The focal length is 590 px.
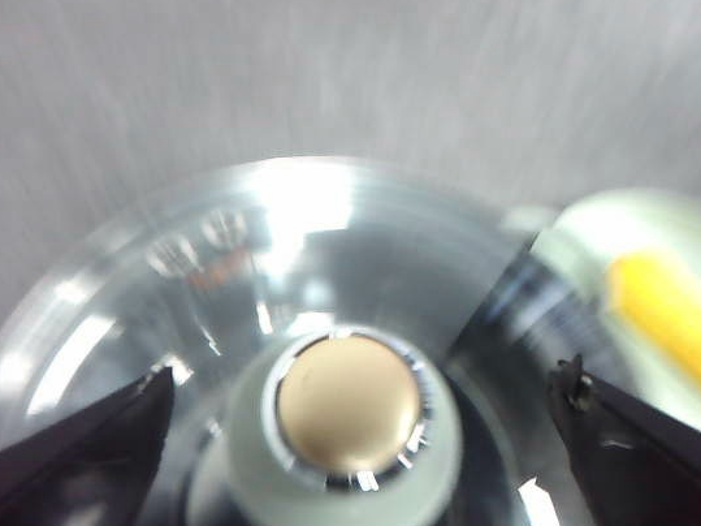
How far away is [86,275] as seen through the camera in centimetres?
22.3

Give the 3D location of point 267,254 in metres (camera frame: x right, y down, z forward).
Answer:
(-0.036, -0.004, 0.259)

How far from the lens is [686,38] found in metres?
0.55

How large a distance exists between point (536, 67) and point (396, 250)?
0.33 metres

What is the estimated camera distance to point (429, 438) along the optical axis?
0.565 feet

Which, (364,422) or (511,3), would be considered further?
(511,3)

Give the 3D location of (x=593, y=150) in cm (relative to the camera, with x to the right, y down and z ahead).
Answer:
(19.5, -9.0, 47.0)

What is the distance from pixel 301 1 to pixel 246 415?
1.491 ft

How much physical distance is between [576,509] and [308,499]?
131mm

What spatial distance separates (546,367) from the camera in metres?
0.25

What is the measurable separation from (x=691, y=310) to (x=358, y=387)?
29.3cm

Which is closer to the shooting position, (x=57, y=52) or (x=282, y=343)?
(x=282, y=343)

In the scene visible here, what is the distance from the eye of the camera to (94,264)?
8.87 inches

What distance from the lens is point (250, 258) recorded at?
25.7 cm

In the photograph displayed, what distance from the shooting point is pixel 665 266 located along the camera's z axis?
0.37 meters

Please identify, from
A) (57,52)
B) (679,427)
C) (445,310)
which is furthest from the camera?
(57,52)

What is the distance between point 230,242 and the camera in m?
0.25

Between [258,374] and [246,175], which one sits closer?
[258,374]

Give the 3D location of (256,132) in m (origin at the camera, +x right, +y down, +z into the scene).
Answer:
(-0.071, -0.100, 0.452)

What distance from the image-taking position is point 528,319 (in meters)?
0.25

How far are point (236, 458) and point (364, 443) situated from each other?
0.04m

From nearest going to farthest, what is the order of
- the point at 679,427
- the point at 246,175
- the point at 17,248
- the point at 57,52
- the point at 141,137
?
the point at 679,427, the point at 246,175, the point at 17,248, the point at 141,137, the point at 57,52
